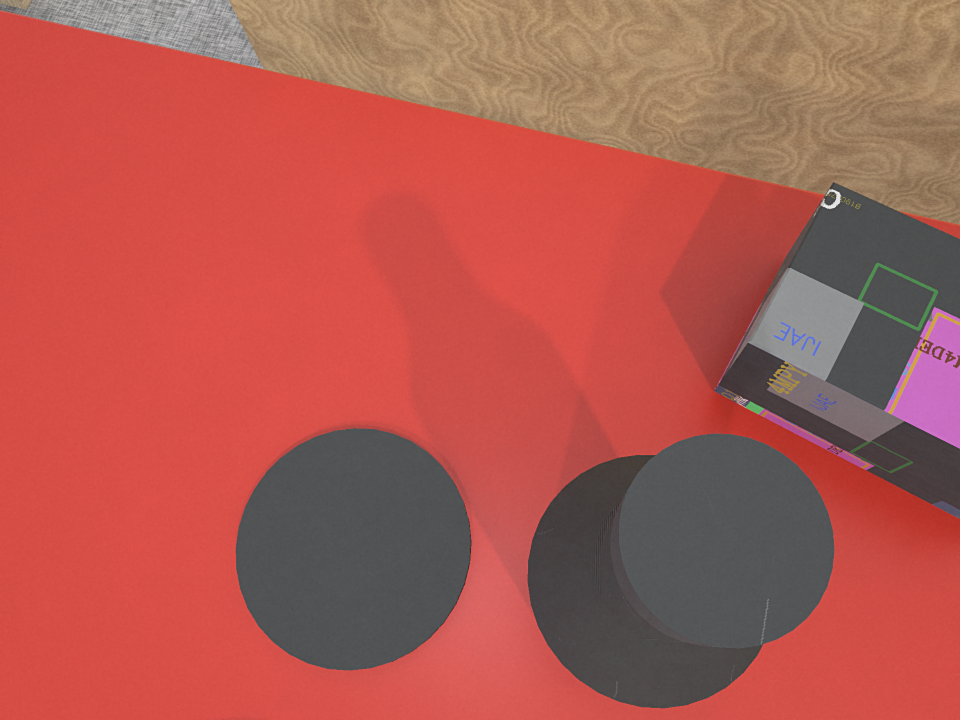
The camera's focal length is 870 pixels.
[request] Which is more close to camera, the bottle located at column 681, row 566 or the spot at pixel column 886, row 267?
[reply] the bottle located at column 681, row 566
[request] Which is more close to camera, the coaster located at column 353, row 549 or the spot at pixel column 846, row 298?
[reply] the spot at pixel column 846, row 298
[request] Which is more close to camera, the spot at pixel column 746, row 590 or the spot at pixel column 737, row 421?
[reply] the spot at pixel column 746, row 590
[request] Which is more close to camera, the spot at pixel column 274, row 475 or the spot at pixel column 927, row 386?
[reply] the spot at pixel column 927, row 386
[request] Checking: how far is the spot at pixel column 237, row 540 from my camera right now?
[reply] 35.7 cm
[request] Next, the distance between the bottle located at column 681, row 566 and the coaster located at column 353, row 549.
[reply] 24.8 cm
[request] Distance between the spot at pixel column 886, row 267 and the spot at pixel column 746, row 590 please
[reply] 22.2 cm
